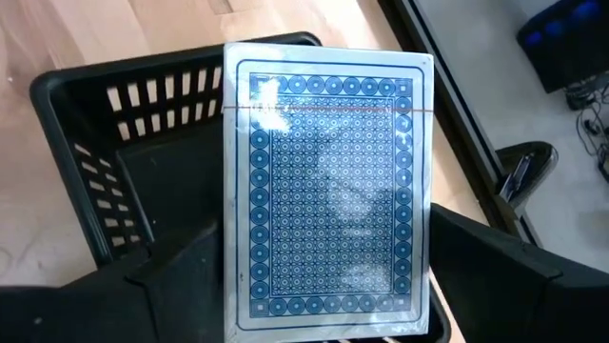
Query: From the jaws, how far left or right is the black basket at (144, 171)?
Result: 0.090 m left
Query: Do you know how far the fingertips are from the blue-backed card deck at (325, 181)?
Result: 0.019 m
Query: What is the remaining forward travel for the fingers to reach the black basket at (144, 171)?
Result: 0.049 m
